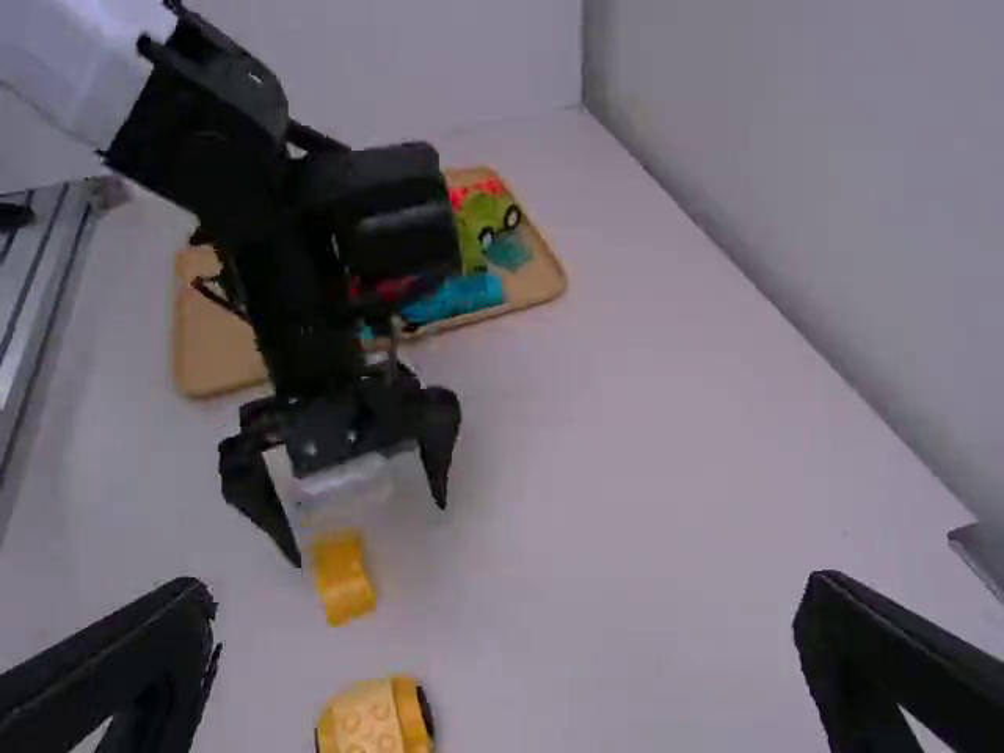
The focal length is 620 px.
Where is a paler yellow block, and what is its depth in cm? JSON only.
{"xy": [381, 714], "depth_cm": 32.3}
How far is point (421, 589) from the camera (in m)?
0.409
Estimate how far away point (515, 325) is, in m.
0.578
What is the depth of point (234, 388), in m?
0.540
